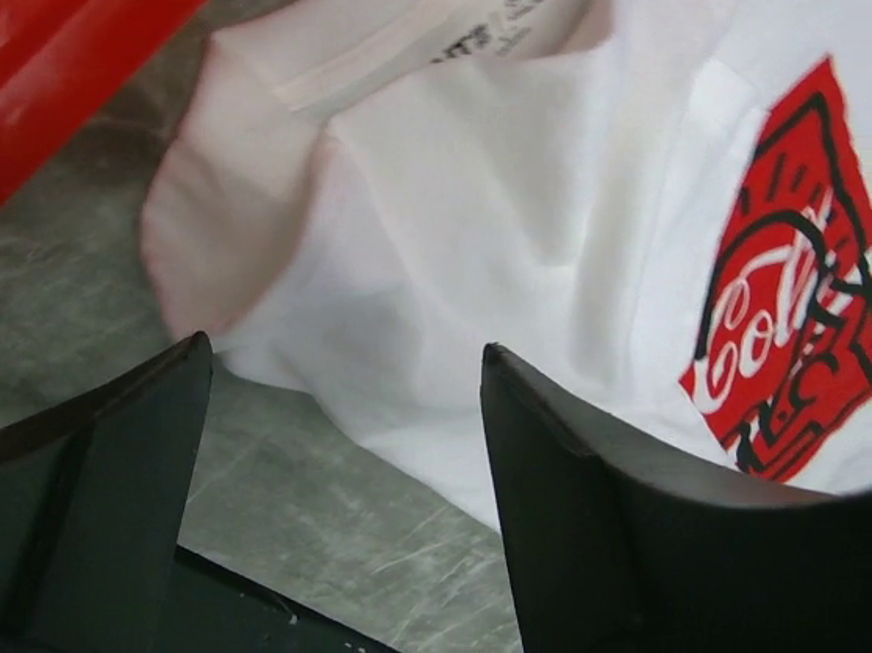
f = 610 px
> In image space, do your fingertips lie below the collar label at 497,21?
Yes
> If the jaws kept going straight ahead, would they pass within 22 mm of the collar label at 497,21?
No
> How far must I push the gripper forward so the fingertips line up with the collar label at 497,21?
About 120 mm
